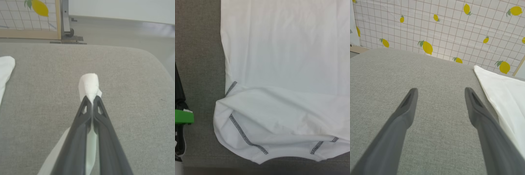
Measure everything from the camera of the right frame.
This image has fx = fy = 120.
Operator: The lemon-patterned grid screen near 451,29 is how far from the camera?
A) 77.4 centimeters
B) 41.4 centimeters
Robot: A
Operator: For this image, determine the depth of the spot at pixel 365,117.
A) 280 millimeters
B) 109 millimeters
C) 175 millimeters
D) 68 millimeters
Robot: C
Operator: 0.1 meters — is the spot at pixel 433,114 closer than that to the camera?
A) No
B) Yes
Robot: A
